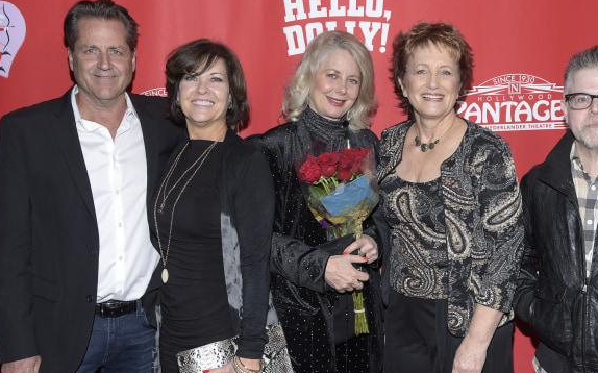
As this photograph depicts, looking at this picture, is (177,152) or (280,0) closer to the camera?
(177,152)

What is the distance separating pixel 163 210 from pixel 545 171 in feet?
5.40

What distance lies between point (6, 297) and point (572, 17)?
3.33 m

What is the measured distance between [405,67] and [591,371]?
4.97ft

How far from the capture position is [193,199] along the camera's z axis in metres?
2.50

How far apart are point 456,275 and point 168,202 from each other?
1270 millimetres

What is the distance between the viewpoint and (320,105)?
9.33ft

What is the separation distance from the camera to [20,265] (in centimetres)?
269

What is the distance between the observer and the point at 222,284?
2.48m

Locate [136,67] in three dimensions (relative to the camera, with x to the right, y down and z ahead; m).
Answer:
(-0.98, -0.73, 3.66)

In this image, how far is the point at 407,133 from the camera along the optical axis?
2.91 meters

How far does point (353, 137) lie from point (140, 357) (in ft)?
4.97

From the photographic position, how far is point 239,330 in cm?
248

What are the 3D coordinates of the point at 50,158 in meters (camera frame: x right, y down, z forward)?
(-1.11, -0.12, 2.72)

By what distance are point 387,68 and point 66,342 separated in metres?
2.28

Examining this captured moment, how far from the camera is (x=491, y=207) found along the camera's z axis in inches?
95.7

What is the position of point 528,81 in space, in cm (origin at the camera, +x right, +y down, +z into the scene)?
(138, -63, 348)

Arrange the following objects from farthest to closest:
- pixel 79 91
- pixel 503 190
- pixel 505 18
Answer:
pixel 505 18 > pixel 79 91 > pixel 503 190

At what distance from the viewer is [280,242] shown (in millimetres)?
2660

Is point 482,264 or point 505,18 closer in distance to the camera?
point 482,264

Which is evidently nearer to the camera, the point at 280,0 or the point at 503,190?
the point at 503,190

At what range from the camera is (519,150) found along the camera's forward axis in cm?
354

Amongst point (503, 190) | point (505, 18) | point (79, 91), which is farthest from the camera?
point (505, 18)
